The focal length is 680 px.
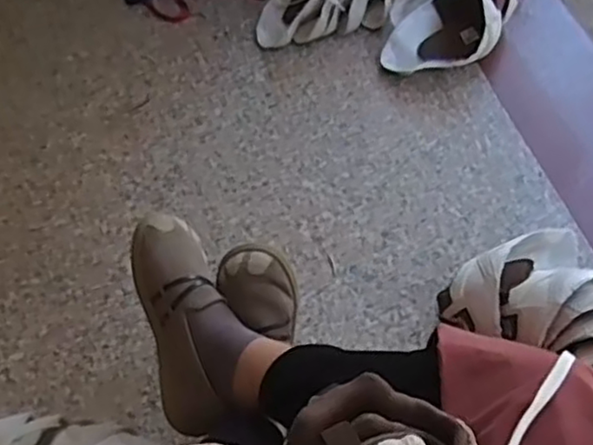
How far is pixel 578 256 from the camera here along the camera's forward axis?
3.087ft

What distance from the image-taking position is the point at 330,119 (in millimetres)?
1161

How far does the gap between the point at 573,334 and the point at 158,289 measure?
464 mm

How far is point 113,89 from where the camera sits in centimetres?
124.8

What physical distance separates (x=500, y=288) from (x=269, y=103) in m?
0.564

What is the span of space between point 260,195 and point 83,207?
10.87 inches

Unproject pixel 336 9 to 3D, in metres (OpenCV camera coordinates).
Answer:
(0.074, -0.388, 1.249)

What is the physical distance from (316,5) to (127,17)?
404 mm

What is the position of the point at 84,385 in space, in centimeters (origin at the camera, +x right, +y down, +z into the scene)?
(-27.6, 21.3, 88.5)

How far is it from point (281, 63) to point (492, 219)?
0.498 m

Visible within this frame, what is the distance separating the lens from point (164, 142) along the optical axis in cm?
115.5

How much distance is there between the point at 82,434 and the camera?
2.397 ft

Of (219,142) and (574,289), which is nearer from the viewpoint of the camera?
(574,289)

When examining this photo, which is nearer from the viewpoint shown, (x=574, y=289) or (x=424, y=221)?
(x=574, y=289)

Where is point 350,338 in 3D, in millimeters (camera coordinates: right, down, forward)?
(72, 156, 901)

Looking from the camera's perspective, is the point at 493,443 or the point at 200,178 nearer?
the point at 493,443

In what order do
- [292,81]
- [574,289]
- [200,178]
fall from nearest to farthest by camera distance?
[574,289], [200,178], [292,81]

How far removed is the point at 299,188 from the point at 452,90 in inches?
13.48

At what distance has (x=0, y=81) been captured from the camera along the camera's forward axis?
1286 millimetres

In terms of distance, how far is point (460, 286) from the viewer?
31.98 inches

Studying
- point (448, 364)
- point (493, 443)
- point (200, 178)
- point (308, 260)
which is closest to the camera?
point (493, 443)

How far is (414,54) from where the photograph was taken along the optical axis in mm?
1230

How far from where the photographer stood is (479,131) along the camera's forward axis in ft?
3.661
